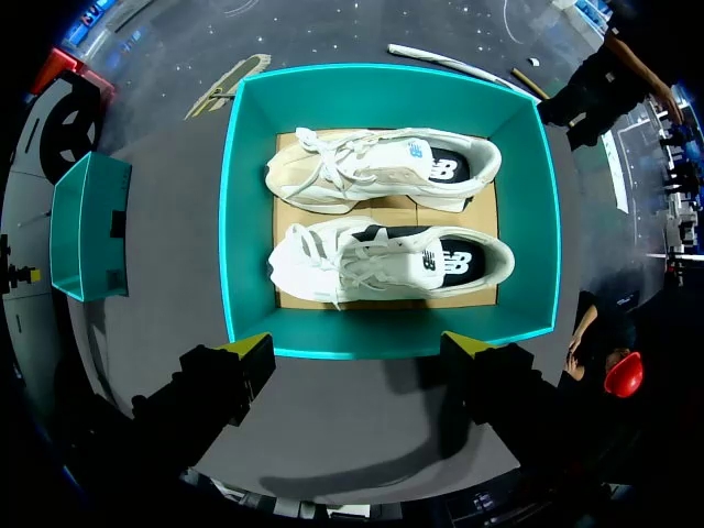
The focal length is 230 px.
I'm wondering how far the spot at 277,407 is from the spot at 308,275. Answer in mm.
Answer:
283 mm
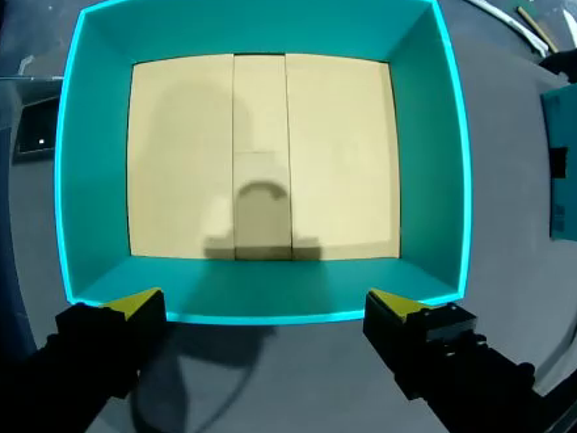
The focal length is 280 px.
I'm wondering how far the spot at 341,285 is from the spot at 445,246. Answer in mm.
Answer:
112 mm
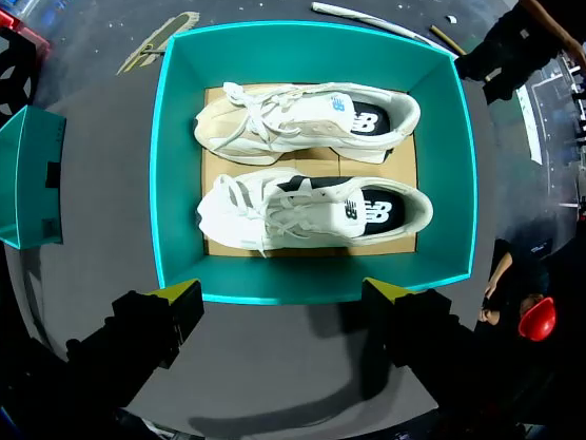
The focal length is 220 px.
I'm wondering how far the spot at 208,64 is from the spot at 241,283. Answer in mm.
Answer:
285 mm
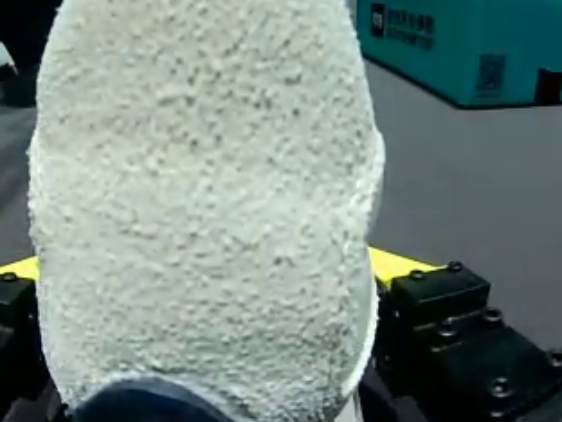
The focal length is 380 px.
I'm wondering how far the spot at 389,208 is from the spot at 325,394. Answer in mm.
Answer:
172 mm
